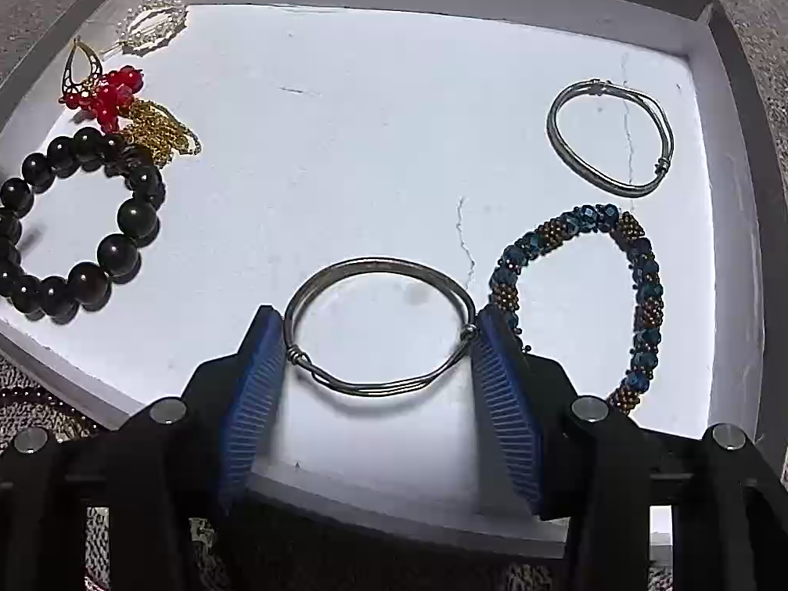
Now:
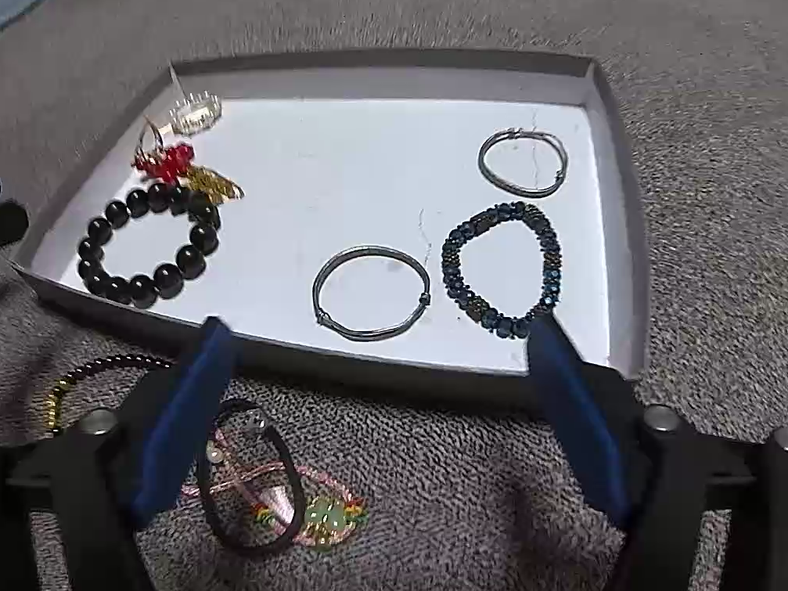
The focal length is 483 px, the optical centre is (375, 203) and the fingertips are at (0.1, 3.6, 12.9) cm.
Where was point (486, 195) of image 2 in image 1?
[559, 186]
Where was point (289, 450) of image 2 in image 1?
[246, 576]
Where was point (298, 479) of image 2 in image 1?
out of view
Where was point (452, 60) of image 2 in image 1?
out of view
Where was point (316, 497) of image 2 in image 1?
out of view
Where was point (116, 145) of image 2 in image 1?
[44, 73]
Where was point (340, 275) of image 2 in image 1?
[332, 300]
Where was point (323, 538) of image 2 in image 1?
out of view
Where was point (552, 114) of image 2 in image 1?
[646, 64]
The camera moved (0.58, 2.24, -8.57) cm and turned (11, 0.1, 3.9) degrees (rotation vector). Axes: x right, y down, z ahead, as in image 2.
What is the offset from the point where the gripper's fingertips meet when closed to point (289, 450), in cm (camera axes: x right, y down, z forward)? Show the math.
Match in image 1: (246, 576)
Lens distortion: too large to triangulate
Depth ~ 15.8 cm
Right of the camera ~ -3.1 cm
Down from the camera ~ 9.0 cm
Offset = (right, down, depth) - fingertips = (-3.1, 9.0, 15.8) - (0.1, 3.6, 12.9) = (-3.2, 5.4, 2.9) cm
Between the fingers? no
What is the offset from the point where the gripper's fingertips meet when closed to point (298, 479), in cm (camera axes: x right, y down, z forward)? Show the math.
Match in image 1: out of view, so can't triangulate
Depth ~ 14.6 cm
Right of the camera ~ -2.7 cm
Down from the camera ~ 9.6 cm
Offset = (right, down, depth) - fingertips = (-2.7, 9.6, 14.6) - (0.1, 3.6, 12.9) = (-2.8, 6.0, 1.7) cm
Between the fingers? no
